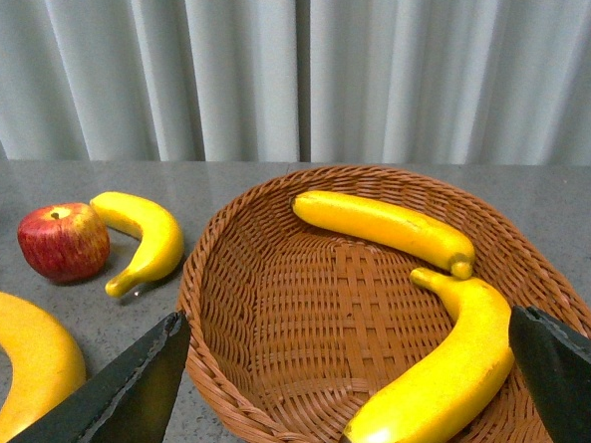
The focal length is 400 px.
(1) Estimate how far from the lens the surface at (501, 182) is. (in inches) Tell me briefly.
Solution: The surface at (501, 182) is at a depth of 23 inches.
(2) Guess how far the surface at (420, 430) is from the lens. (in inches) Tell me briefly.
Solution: Along the camera's viewing axis, the surface at (420, 430) is 7 inches out.
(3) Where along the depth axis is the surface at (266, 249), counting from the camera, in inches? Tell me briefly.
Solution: The z-distance from the camera to the surface at (266, 249) is 15 inches.
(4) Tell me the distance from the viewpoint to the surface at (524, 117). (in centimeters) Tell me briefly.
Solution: The camera sees the surface at (524, 117) at a depth of 61 centimeters.
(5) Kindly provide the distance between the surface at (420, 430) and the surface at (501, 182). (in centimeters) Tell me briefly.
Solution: As the crow flies, the surface at (420, 430) to the surface at (501, 182) is 48 centimeters.
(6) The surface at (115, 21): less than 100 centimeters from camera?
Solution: Yep
